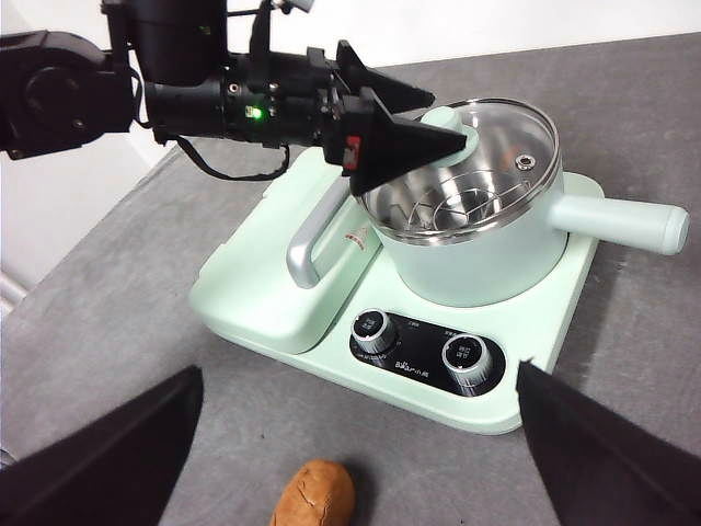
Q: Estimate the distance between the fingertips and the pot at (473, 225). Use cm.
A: 24.1
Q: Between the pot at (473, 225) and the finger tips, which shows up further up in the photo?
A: the pot at (473, 225)
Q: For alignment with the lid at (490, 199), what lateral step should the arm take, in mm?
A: right 102
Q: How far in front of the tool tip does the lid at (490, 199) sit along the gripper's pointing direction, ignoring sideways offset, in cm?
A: 27.4
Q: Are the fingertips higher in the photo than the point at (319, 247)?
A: no
